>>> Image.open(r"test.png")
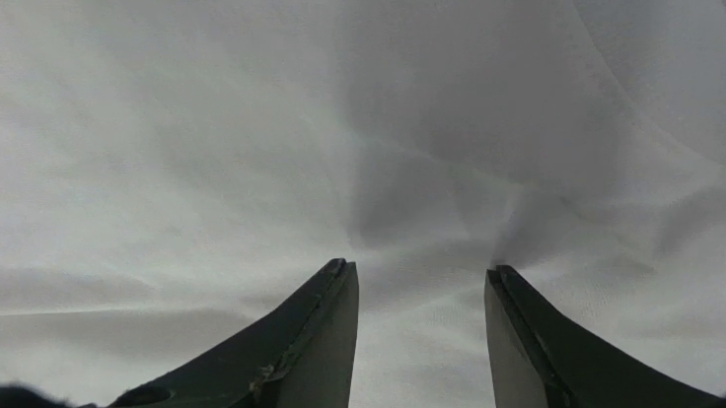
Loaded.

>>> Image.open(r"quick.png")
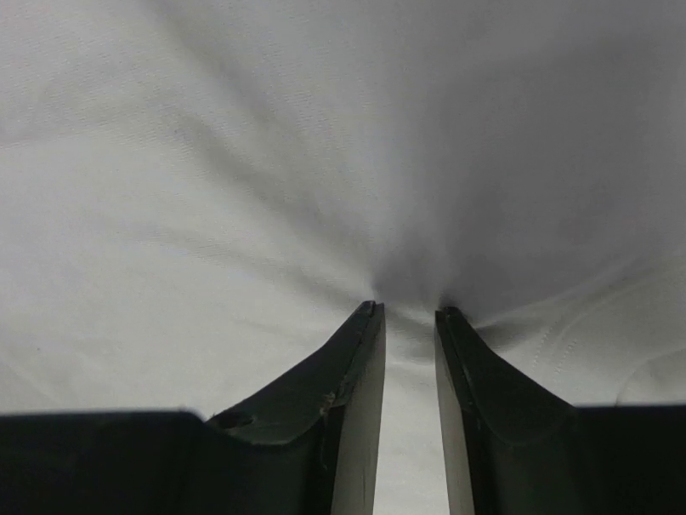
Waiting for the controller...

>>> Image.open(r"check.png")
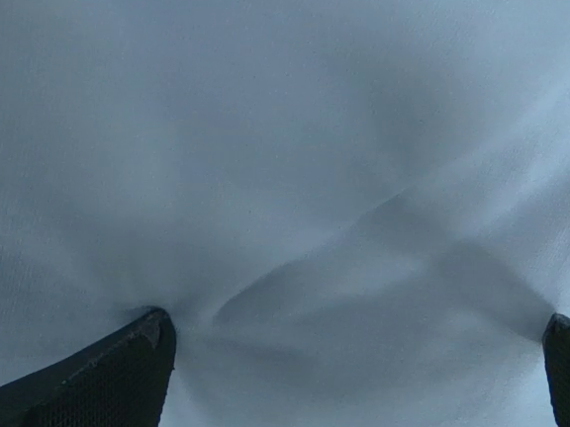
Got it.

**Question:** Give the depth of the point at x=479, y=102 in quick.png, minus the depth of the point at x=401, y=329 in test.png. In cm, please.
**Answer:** -8.1

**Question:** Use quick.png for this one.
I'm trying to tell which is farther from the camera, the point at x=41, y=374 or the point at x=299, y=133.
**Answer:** point at x=41, y=374

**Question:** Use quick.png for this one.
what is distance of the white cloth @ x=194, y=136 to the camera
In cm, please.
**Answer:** 13.2

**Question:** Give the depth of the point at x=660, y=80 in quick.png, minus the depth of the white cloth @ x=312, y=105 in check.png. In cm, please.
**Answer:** -3.9

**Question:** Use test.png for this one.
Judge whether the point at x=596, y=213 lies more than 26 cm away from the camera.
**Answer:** No

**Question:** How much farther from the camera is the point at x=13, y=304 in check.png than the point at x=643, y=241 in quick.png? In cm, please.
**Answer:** 4.1

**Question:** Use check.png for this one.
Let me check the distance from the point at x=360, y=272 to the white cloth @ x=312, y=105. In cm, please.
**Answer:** 4.0

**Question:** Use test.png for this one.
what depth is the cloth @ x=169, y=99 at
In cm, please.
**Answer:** 14.0

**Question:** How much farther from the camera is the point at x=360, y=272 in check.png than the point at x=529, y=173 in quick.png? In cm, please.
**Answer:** 3.6

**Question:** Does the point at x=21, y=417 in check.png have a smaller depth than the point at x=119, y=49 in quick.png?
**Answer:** Yes

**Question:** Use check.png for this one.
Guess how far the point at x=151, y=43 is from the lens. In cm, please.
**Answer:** 11.6

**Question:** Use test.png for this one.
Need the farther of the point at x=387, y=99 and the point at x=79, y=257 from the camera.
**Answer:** point at x=79, y=257

